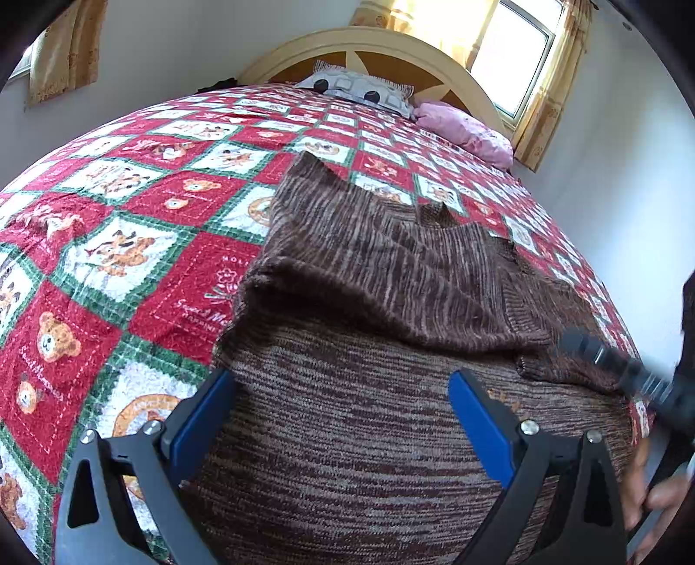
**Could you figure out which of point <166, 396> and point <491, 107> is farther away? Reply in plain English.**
Probably point <491, 107>.

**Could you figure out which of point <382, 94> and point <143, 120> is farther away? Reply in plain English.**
Probably point <382, 94>.

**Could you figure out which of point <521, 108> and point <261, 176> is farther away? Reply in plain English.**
Probably point <521, 108>.

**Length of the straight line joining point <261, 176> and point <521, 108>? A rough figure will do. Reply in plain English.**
Around 199 centimeters, point to point.

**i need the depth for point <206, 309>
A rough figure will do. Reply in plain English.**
13 centimeters from the camera.

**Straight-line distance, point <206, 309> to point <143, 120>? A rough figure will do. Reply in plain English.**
I'd say 50 centimeters.

